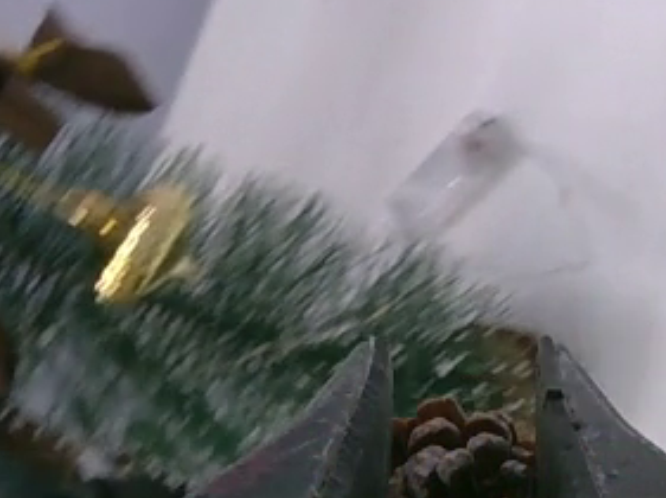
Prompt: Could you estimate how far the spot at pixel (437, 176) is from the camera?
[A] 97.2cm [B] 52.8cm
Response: [B] 52.8cm

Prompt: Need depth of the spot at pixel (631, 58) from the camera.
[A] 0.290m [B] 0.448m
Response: [B] 0.448m

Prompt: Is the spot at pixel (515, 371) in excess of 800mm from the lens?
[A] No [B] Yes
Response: [A] No

